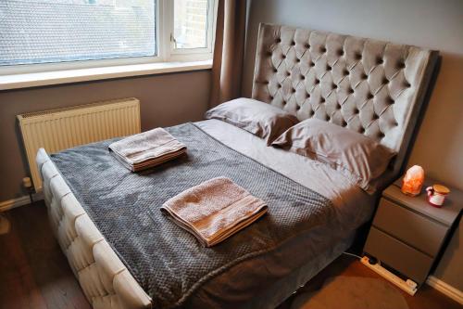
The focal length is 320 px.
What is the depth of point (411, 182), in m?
1.784
